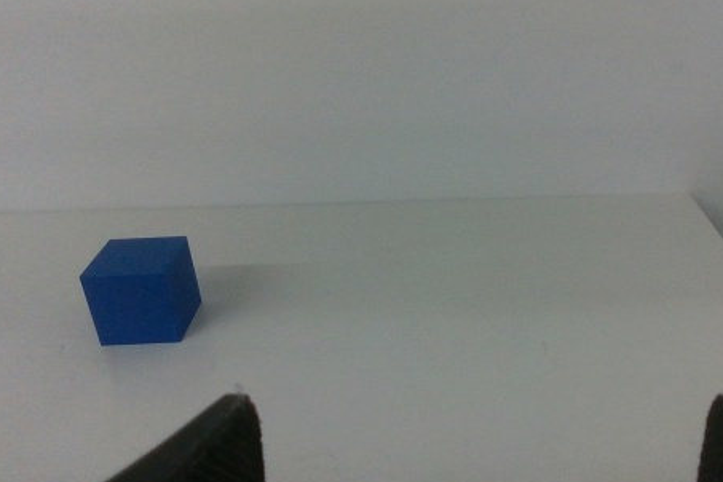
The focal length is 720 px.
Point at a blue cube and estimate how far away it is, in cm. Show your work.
Position in the image: (139, 280)
Opposite edges: (86, 293), (199, 288)
Size in pixels = √((199 - 86)² + (293 - 288)²) = 113 px
Real size ≈ 7.0 cm
Distance from the camera = focal length · real size / size in pixels = 720 · 7.0 / 113 = 44.6 cm
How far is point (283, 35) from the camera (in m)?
0.58
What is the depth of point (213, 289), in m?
0.52
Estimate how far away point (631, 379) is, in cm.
41.1
